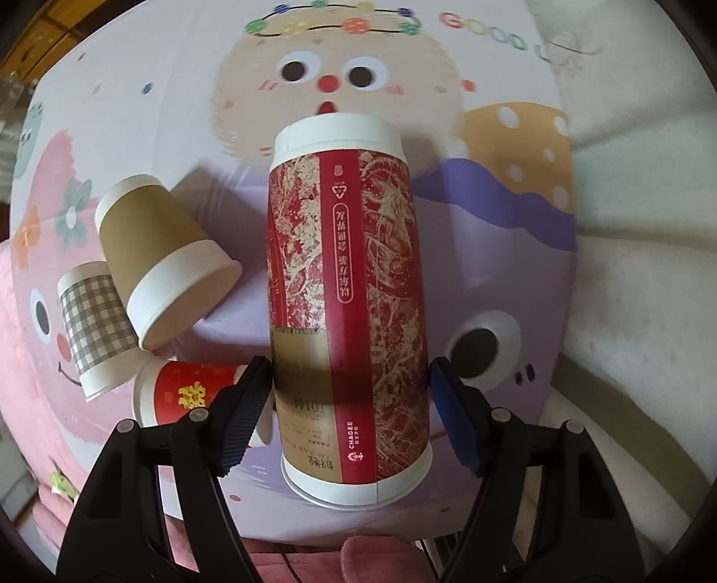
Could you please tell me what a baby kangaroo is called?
A baby kangaroo is called a joey.
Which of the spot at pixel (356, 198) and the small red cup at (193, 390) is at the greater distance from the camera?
the small red cup at (193, 390)
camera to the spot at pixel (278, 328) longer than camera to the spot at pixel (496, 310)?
no
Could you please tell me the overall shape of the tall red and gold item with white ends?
It is roughly cylindrical.
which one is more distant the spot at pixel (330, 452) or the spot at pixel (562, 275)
the spot at pixel (562, 275)
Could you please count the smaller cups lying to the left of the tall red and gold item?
Three smaller cups
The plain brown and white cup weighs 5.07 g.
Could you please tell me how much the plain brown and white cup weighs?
The plain brown and white cup weighs 5.07 g.
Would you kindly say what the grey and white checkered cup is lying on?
The checkered cup is lying on a surface printed with cartoon faces.
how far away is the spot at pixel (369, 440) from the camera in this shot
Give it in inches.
4.0 inches
